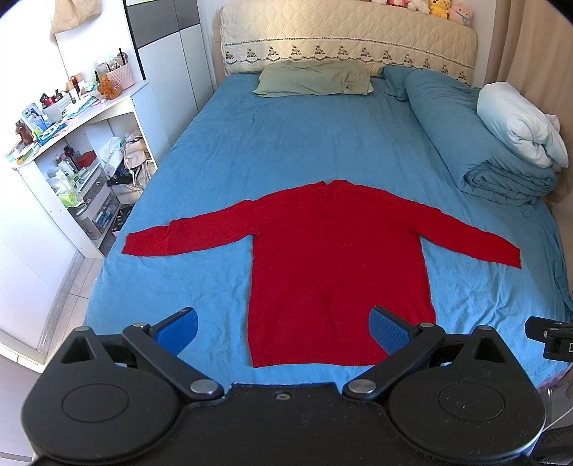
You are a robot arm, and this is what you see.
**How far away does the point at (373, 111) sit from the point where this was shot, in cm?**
116.8 centimetres

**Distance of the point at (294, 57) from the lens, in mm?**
1471 millimetres

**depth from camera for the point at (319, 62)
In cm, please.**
140.0 centimetres

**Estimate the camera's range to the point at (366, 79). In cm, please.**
126.9 centimetres

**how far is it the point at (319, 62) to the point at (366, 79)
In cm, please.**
36.1 centimetres

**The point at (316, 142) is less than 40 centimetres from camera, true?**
no

